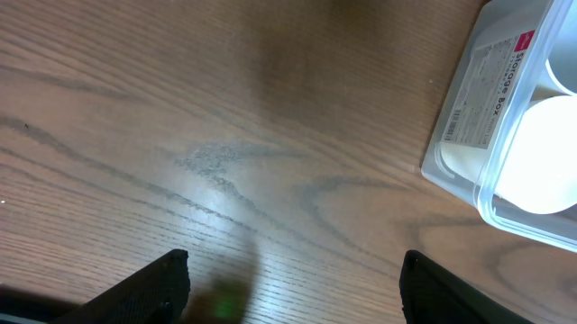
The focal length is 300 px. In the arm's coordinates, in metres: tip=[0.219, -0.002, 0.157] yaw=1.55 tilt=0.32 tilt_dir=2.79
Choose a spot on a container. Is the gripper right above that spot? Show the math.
Container: pixel (516, 34)
Where the gripper would land: (272, 172)
Error right in the picture ≈ 0.159 m
Error up in the picture ≈ 0.105 m
Picture right, in the arm's axes = (cos(yaw), sin(yaw)) = (cos(1.55), sin(1.55)) = (0.021, 1.000)
Picture up, in the arm's axes = (-sin(yaw), cos(yaw)) = (-1.000, 0.021)
Move = error right * picture right + error up * picture up = 0.159 * (0.021, 1.000) + 0.105 * (-1.000, 0.021) = (-0.102, 0.161) m
Goal = tip + move = (0.219, -0.002) + (-0.102, 0.161) = (0.117, 0.159) m
Distance to move = sqrt((-0.102)^2 + 0.161^2) = 0.191 m
Lined up (within 0.02 m)? 0.191 >= 0.02, so no
